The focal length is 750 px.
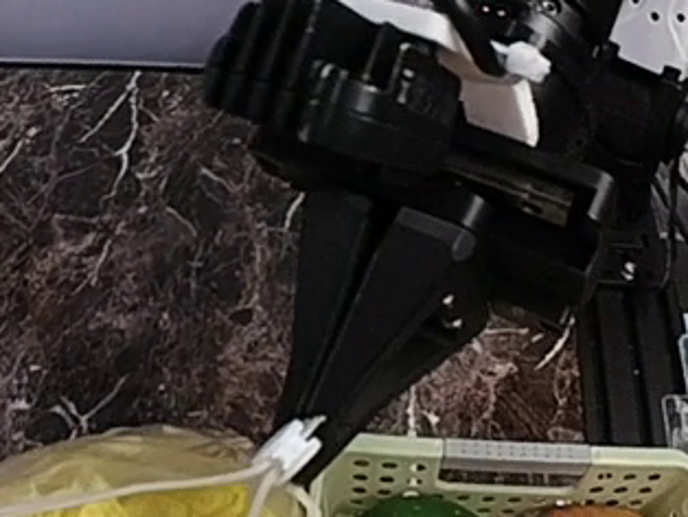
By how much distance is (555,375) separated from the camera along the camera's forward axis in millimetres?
504

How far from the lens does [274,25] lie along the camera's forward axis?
11.9 cm

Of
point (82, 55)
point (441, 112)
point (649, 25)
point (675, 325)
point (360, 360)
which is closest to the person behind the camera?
point (441, 112)

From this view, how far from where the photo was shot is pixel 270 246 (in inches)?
22.86

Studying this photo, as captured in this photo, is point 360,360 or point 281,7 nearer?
point 281,7

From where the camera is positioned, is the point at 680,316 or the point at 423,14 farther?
the point at 680,316

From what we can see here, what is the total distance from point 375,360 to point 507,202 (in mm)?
53

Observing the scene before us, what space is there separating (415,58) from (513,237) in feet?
0.268

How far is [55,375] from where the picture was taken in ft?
1.625

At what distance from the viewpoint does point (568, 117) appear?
0.213m

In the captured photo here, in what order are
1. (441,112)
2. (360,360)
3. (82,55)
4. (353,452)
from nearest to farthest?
1. (441,112)
2. (360,360)
3. (353,452)
4. (82,55)

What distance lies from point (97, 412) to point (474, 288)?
0.354 meters

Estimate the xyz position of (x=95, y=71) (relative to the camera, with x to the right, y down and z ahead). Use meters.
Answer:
(-0.257, -0.193, 0.731)

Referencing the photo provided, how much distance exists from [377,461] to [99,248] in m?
0.306

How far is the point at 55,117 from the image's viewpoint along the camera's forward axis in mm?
684

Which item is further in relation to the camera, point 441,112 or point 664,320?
point 664,320

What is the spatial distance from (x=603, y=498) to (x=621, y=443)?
7.7 cm

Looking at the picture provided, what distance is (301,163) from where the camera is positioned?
0.651 feet

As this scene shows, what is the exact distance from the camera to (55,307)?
1.752 ft

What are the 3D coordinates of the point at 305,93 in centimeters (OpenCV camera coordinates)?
(-0.6, -2.7, 12.0)

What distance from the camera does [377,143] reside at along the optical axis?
130 millimetres

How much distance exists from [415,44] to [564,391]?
412 millimetres

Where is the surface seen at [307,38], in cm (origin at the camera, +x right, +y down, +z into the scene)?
(-0.6, -3.5, 11.6)
